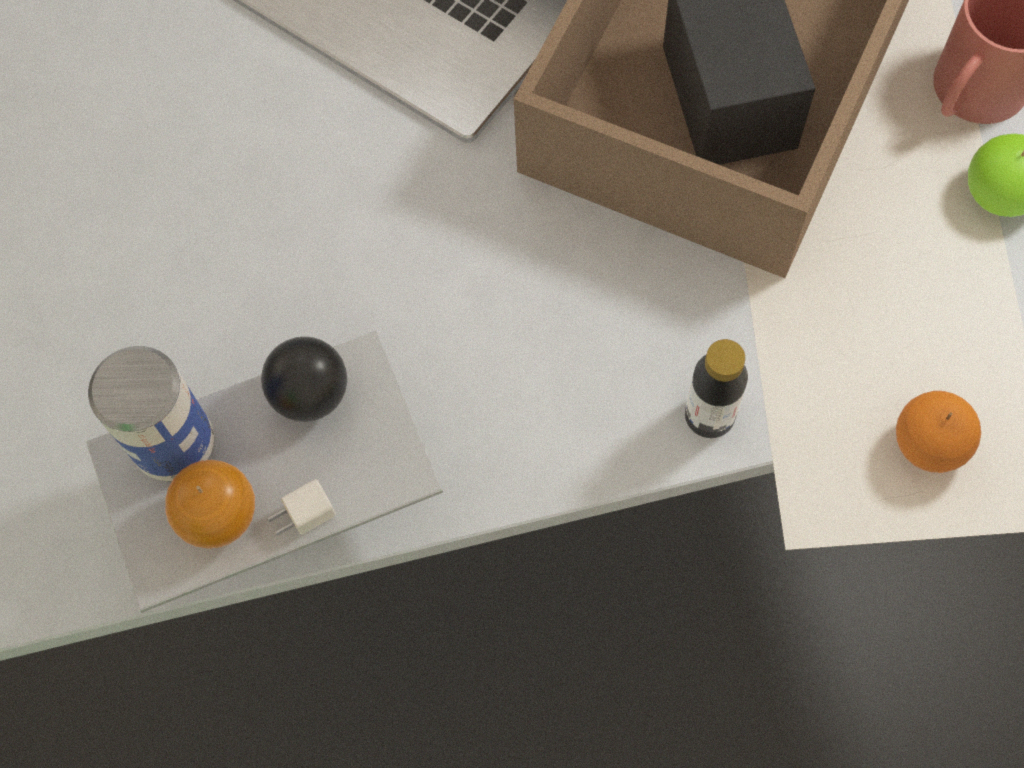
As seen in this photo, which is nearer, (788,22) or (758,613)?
(788,22)

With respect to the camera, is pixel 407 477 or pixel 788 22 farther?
pixel 788 22

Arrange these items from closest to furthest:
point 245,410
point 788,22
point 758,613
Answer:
point 245,410 → point 788,22 → point 758,613

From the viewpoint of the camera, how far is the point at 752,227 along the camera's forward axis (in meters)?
1.224

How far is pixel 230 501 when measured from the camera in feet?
3.528

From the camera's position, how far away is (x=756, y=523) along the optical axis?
6.342 feet

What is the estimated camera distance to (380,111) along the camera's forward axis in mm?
1353

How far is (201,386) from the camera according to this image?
125.4 cm

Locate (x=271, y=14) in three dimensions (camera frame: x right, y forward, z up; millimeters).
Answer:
(-228, 1382, 351)

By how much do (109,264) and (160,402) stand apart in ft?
1.023

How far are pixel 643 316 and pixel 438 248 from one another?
0.633ft

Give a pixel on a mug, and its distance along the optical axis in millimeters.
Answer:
(982, 64), 1256 millimeters

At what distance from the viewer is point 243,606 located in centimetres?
191.1

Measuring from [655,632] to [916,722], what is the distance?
1.127ft

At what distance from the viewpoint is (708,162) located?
1185mm

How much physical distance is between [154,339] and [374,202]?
0.756 ft

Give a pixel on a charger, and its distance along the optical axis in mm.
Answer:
(305, 508), 1105 mm

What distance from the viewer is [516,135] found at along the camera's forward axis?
4.149ft

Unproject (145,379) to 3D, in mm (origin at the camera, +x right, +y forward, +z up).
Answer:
(-262, 1042, 3)
